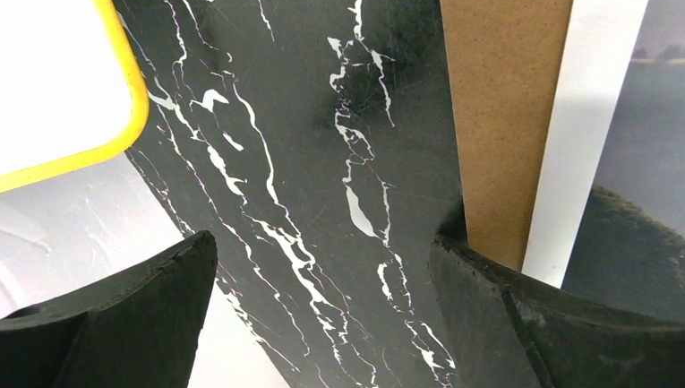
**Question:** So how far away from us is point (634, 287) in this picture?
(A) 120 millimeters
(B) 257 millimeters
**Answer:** (A)

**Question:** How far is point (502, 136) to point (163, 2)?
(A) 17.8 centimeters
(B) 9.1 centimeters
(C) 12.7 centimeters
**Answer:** (C)

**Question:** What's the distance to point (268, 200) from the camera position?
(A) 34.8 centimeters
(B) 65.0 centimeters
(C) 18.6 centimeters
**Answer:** (C)

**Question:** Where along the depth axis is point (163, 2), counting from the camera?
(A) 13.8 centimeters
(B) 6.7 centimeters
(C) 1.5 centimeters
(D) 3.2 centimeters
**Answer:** (A)

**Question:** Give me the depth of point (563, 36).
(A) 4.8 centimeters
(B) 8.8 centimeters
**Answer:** (B)

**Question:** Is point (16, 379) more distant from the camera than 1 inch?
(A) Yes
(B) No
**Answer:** (A)

